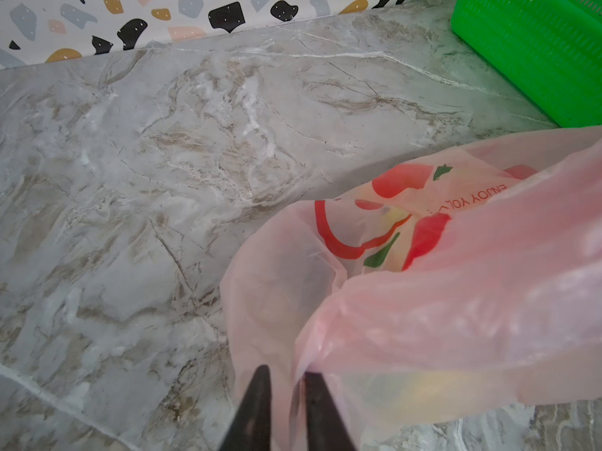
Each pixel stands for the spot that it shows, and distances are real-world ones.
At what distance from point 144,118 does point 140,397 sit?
11.65 inches

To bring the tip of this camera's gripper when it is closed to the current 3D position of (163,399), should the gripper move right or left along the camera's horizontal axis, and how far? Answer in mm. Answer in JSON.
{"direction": "left", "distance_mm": 105}

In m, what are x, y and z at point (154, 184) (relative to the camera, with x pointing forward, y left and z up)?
(0.279, 0.165, 0.043)

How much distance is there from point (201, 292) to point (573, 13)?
1.539 ft

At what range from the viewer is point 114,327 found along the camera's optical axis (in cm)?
21.1

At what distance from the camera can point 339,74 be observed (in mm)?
383

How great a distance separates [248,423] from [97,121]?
0.39 metres

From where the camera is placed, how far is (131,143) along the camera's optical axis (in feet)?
0.99

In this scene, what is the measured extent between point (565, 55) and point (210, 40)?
461 mm

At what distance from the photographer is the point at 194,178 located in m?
0.29

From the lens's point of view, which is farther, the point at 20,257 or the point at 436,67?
the point at 436,67

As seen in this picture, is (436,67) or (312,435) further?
(436,67)

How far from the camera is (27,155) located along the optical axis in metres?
0.28

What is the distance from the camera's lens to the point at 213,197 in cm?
27.6

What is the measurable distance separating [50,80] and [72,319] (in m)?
0.32

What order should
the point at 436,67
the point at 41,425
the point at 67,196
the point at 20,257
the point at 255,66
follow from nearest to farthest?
the point at 41,425, the point at 20,257, the point at 67,196, the point at 255,66, the point at 436,67

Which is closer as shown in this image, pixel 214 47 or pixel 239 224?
pixel 239 224

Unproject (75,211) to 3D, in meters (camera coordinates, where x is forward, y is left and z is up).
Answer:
(0.256, 0.239, 0.013)

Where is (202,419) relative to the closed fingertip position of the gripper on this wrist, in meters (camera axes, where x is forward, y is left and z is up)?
(0.096, 0.072, -0.087)

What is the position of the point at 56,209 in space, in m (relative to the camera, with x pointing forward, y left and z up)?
(0.256, 0.259, 0.016)

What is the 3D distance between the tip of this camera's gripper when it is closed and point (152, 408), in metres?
0.17

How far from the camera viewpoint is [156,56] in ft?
1.23

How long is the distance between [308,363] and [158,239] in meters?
0.22

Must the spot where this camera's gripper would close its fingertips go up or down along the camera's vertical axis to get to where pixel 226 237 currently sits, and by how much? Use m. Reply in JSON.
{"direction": "up", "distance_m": 0.043}

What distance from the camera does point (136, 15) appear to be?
1.250 ft

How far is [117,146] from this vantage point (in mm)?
298

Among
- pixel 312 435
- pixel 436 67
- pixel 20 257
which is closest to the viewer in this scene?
pixel 312 435
